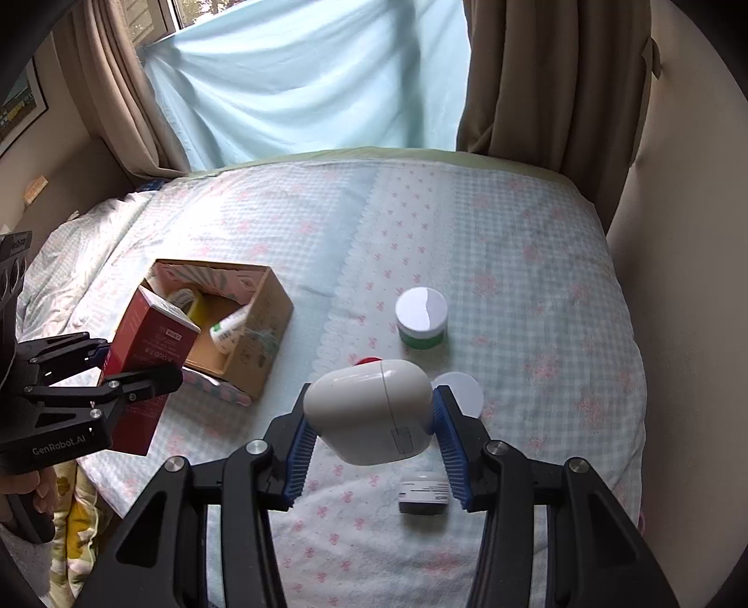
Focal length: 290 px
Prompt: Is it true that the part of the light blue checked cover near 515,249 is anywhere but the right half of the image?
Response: No.

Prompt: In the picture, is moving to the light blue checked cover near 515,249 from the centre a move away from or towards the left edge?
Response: Away from.

